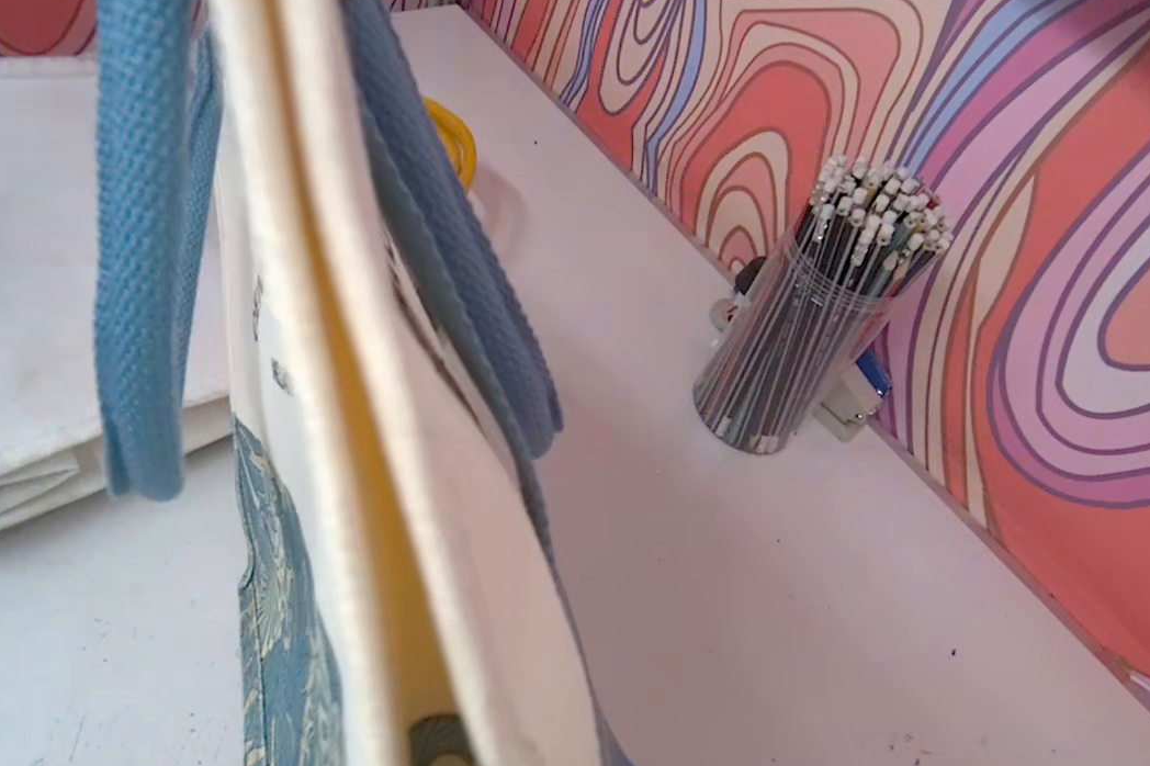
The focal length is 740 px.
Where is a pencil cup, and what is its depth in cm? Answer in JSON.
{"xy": [801, 324], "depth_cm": 47.2}
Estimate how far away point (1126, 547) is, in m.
0.518
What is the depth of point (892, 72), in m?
0.539
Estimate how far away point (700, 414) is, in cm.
56.6
